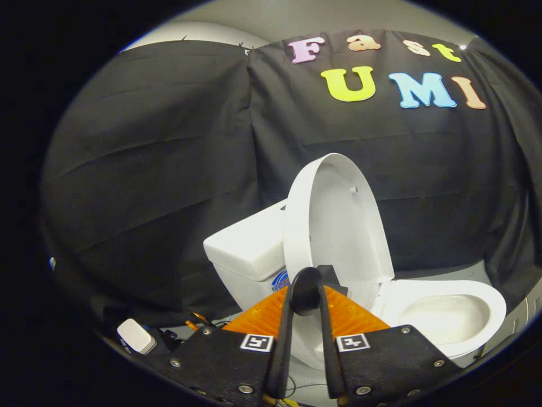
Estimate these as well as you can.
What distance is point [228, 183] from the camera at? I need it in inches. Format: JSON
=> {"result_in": 39.6}
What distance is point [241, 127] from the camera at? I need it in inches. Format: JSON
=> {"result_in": 42.4}
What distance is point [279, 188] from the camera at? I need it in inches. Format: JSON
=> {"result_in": 43.7}
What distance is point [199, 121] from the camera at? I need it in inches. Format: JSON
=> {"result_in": 35.1}
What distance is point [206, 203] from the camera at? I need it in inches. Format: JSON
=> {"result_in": 35.6}
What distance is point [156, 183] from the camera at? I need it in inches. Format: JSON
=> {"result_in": 29.0}
